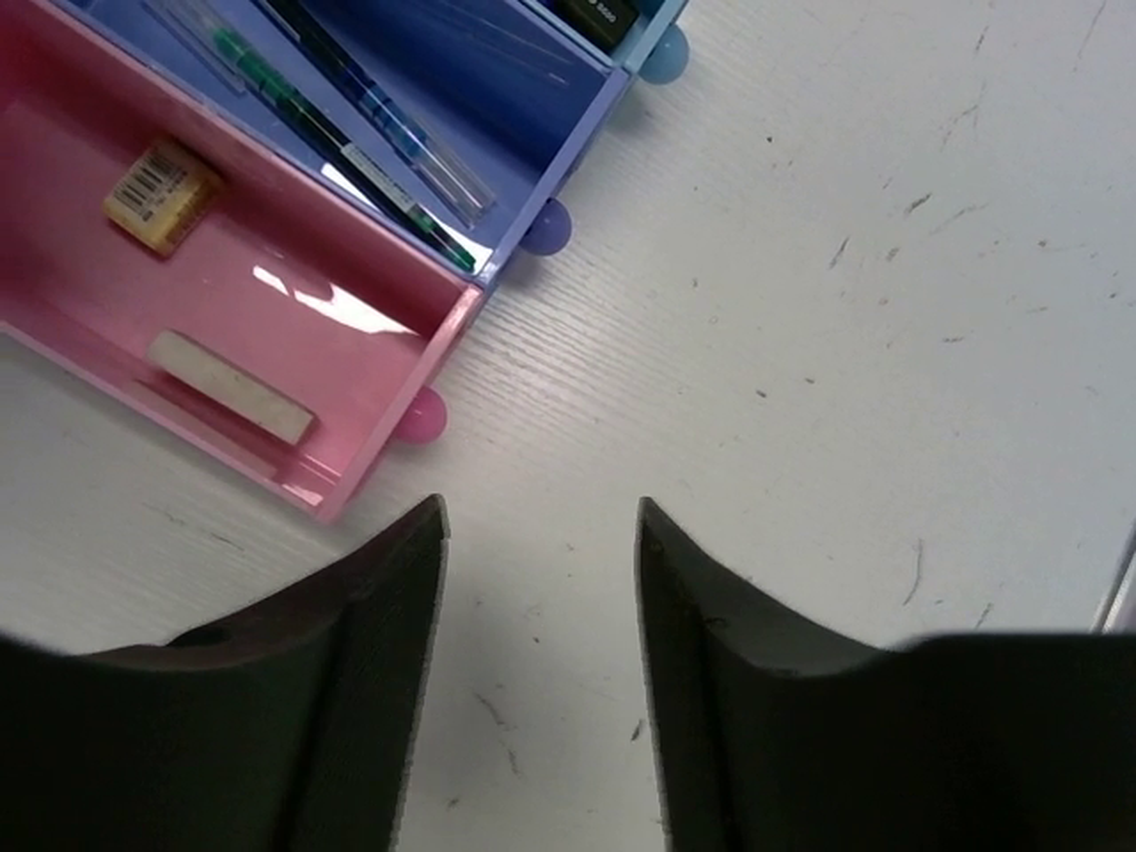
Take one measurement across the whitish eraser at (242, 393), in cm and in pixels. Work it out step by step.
Actual span ≈ 5.5 cm
Endpoints: (153, 341), (306, 431)
Span in the image = √((306 - 153)² + (431 - 341)²) = 178 px
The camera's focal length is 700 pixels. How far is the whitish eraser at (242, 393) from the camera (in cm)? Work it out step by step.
Depth = focal length · actual span / span in the image = 700 · 5.5 / 178 = 21.6 cm
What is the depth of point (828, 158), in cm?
28.7
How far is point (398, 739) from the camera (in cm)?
11.0
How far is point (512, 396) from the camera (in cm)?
26.1
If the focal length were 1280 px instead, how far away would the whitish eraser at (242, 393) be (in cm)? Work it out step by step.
Depth = focal length · actual span / span in the image = 1280 · 5.5 / 178 = 39.6 cm
